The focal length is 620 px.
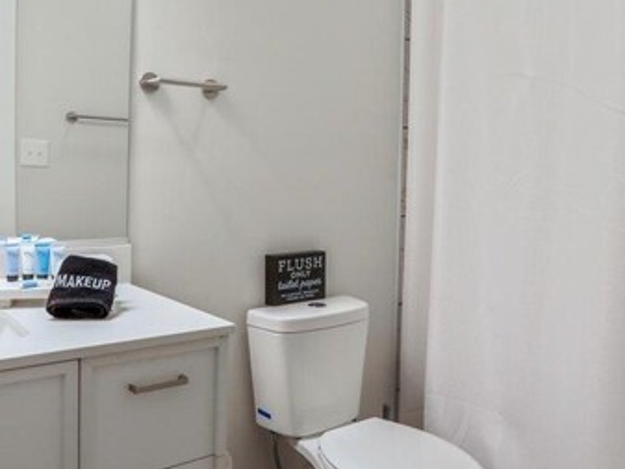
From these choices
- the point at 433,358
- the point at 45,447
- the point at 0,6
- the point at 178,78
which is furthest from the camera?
the point at 433,358

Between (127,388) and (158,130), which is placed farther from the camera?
(158,130)

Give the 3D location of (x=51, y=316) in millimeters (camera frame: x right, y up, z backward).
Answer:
(-525, -162, -1238)

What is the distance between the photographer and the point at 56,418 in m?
1.04

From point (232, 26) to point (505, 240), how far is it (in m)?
1.00

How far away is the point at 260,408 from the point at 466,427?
64cm

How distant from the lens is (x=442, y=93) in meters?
1.93

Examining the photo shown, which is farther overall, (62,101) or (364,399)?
(364,399)

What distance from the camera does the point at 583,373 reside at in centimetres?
165

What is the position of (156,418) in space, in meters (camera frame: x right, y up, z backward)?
(-0.29, -0.34, -1.16)

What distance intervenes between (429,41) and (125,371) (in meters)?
1.45

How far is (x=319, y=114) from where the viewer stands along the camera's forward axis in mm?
1953

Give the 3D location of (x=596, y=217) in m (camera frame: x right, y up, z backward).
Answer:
(0.73, 0.05, -1.61)

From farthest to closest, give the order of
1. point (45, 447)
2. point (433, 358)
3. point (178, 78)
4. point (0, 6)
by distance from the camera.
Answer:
1. point (433, 358)
2. point (178, 78)
3. point (0, 6)
4. point (45, 447)

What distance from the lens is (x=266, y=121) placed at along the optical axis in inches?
71.9

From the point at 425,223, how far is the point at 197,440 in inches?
45.3

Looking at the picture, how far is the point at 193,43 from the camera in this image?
1648mm

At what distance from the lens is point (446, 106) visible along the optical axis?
1927 millimetres

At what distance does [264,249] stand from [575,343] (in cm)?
89

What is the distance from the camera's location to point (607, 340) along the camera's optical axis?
1.59 meters

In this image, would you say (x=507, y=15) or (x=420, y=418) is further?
(x=420, y=418)

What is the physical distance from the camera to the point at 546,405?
1.74 meters

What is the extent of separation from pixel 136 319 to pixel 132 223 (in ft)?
1.38
